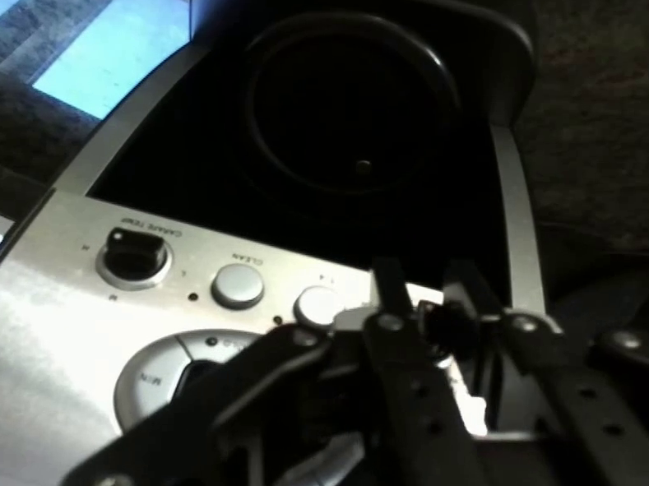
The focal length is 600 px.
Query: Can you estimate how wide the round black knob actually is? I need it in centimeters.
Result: 1.9 cm
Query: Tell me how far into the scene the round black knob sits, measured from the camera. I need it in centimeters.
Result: 16.5 cm
